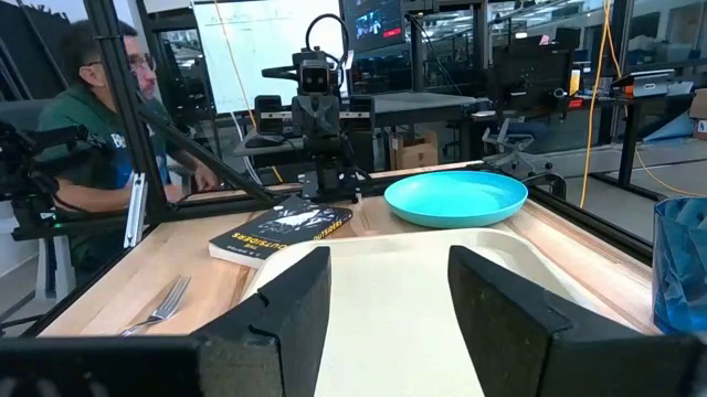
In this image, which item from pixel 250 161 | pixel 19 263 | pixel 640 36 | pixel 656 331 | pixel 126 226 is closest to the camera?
pixel 656 331

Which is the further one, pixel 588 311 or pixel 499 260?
pixel 499 260

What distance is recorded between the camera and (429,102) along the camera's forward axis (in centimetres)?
118.9

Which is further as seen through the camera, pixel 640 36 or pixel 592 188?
pixel 640 36

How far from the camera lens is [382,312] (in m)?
0.38

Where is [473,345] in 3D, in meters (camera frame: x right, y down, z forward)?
(0.028, 0.037, 0.088)

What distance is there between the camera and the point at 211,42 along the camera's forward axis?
2758 millimetres

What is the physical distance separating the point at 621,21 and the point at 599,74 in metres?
1.73

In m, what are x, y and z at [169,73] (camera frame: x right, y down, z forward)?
(-1.766, -1.152, 3.281)

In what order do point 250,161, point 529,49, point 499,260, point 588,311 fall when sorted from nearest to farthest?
1. point 588,311
2. point 499,260
3. point 250,161
4. point 529,49

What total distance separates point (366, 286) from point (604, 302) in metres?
0.25

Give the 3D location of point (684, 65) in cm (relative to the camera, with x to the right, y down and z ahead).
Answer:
(333.9, -136.7, 366.5)

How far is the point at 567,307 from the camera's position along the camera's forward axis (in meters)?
0.07

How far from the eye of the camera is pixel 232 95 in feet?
9.48

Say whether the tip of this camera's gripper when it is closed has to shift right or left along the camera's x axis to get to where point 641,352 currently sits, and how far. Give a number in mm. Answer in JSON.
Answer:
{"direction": "right", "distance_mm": 23}

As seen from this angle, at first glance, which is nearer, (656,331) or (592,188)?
(656,331)

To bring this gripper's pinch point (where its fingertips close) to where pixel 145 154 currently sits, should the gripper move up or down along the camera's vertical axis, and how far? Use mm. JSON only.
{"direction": "up", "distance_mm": 100}

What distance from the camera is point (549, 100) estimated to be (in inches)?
85.30

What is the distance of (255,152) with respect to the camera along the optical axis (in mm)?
1037

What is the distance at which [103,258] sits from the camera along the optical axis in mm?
693

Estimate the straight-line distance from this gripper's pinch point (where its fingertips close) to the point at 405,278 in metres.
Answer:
0.34

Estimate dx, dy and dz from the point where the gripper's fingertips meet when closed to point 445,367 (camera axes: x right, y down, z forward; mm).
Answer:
(61, 126, 193)

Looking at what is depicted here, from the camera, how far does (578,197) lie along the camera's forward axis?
259.4 centimetres

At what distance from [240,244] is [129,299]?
0.513 feet

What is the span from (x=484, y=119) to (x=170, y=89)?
2.83 metres

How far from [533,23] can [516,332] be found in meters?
4.10

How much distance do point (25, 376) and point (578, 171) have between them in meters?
3.68
